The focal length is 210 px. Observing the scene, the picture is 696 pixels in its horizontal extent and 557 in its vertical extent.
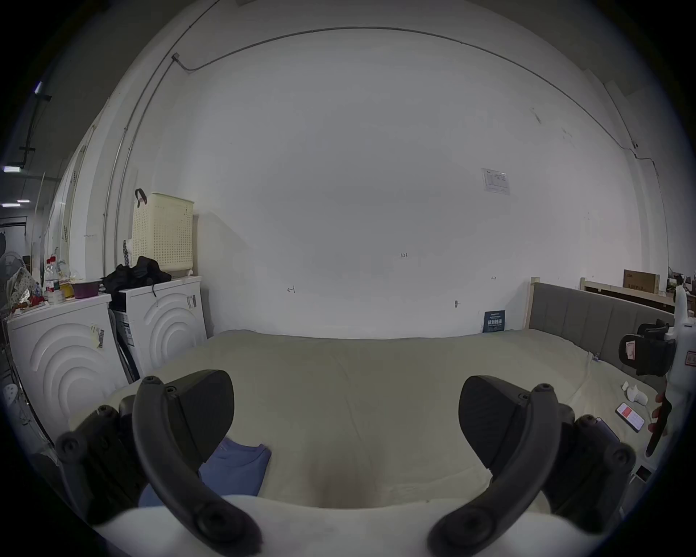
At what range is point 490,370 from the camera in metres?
0.658

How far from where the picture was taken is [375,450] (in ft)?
1.233

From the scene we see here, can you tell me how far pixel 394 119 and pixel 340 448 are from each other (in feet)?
5.227

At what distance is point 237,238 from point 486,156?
174.7 cm

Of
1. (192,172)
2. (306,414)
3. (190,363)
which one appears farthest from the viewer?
(192,172)

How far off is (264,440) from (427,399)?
49.6 cm

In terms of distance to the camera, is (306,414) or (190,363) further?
(190,363)

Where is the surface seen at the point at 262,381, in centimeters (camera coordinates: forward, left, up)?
(65.1, 31.5, -37.5)

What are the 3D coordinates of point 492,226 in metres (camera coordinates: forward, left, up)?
(1.078, -0.915, 0.337)

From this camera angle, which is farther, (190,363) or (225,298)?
(225,298)

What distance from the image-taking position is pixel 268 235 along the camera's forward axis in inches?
45.59

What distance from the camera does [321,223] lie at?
113.3cm

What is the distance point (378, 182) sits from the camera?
42.90 inches

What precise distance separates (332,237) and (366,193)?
1.036ft

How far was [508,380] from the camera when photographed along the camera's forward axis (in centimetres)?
55.7

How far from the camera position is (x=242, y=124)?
1079 millimetres

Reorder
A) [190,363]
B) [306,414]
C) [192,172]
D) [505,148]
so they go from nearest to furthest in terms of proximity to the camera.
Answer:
[306,414]
[190,363]
[505,148]
[192,172]

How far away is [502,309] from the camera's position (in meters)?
1.123

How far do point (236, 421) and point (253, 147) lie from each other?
1.483m

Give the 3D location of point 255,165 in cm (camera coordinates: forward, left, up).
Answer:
(111.2, 60.2, 73.9)

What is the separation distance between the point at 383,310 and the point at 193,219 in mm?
1460

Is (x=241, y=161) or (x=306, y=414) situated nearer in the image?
(x=306, y=414)

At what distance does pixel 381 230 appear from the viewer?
1.119m
